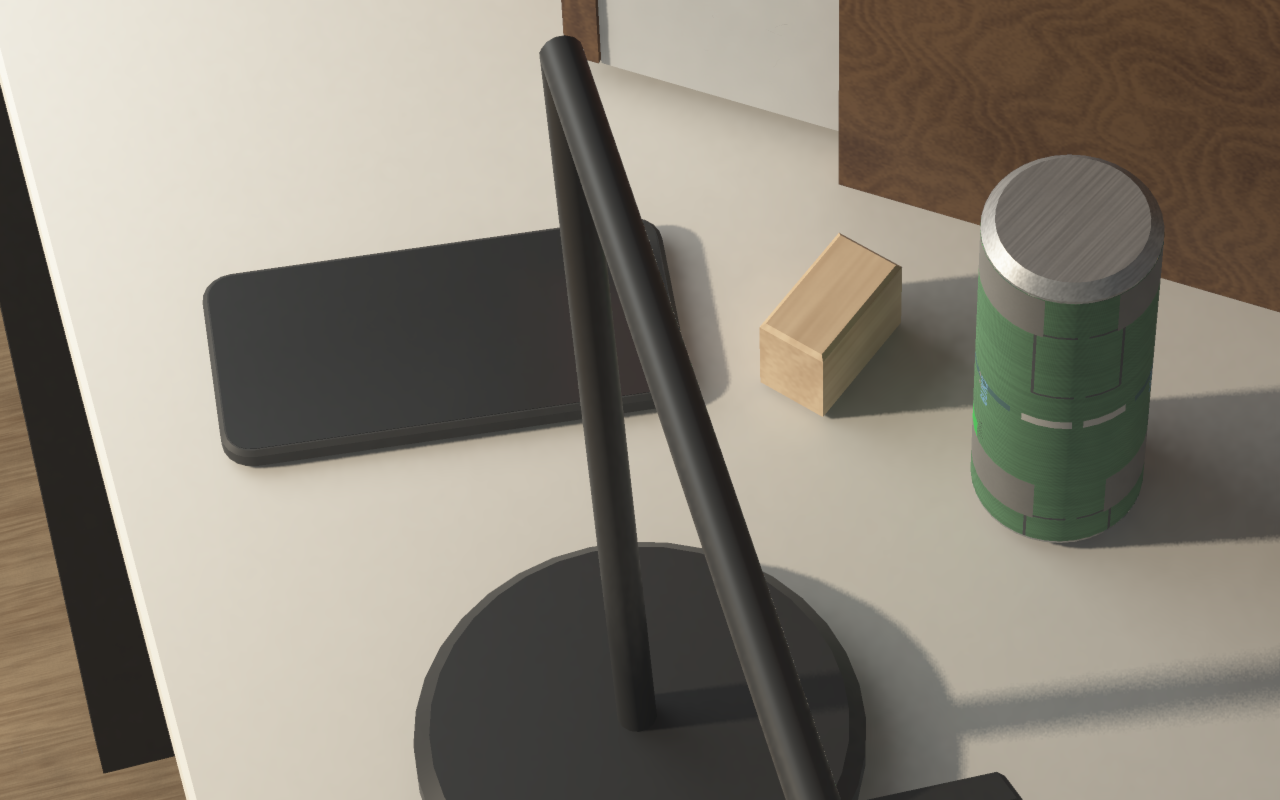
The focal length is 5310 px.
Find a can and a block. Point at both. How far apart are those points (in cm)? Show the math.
Can: at (1064, 346), depth ≈ 153.5 cm
Block: at (830, 324), depth ≈ 163.4 cm
Offset across the image ≈ 6.5 cm
Depth offset = 163.4 - 153.5 = 9.9 cm
Straight-line distance = √(offset across the image² + depth offset²) = √(6.5² + 9.9²) = 11.8 cm
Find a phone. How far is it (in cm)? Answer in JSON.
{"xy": [403, 348], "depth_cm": 166.4}
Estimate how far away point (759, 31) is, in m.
1.681
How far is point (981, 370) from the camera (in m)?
1.576
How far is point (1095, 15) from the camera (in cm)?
158.8
